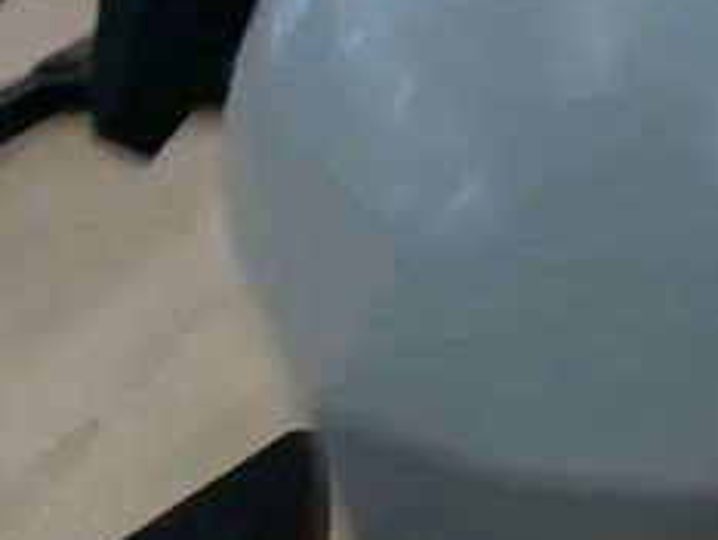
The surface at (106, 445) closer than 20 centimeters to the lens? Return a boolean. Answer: False
